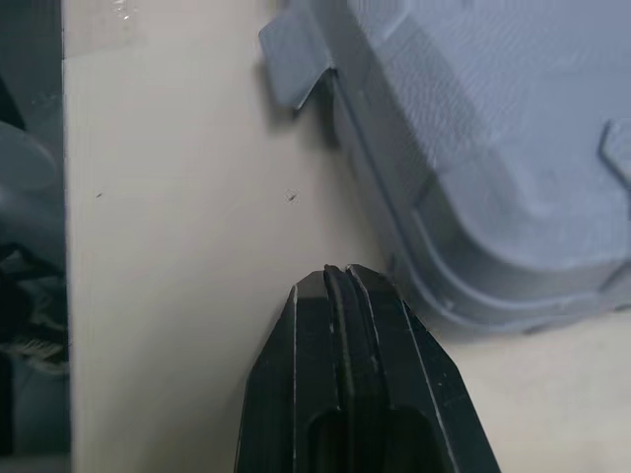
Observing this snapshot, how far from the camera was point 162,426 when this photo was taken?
0.282ft

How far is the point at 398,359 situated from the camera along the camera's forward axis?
2.46 inches

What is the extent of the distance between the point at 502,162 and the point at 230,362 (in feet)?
0.232

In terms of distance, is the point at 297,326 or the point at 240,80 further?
the point at 240,80

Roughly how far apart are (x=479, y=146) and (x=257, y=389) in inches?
2.07

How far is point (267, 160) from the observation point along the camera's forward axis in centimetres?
11.8

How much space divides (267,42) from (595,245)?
104 mm

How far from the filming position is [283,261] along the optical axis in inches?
3.94

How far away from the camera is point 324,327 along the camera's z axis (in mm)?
67

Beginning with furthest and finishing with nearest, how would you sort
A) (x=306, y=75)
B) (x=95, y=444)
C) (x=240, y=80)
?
(x=240, y=80), (x=306, y=75), (x=95, y=444)

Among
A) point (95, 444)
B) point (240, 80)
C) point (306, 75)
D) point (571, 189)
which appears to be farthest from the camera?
point (240, 80)

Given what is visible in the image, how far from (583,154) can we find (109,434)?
0.105 meters

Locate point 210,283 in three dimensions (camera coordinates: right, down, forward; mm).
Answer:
(-28, 11, 102)

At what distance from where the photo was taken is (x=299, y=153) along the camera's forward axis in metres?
0.119

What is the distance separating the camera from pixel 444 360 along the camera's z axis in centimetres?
6.3

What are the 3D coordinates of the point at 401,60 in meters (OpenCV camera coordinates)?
(0.016, -0.034, 0.073)

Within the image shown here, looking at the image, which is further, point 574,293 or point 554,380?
point 554,380

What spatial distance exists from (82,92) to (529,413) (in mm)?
165

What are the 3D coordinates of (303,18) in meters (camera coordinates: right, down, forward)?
(-0.004, -0.062, 0.109)

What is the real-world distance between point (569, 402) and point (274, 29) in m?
0.125

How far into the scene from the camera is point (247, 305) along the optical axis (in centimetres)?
9.5

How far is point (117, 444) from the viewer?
8.2 centimetres

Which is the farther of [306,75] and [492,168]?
[306,75]
